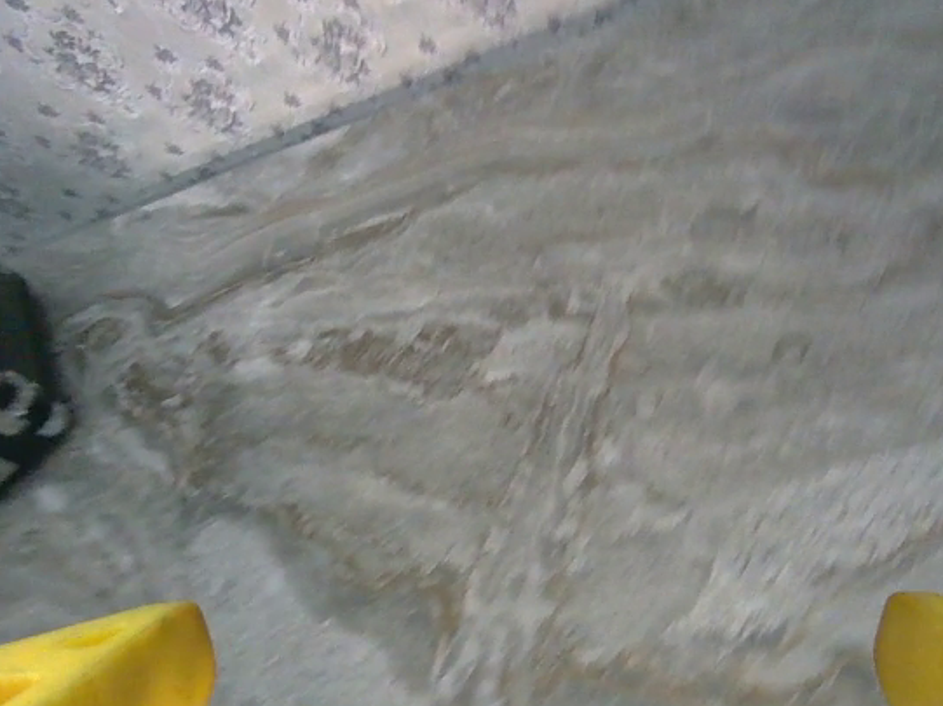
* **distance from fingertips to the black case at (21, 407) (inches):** 17.3
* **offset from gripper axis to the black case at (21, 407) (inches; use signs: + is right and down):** [-12.2, 4.7]
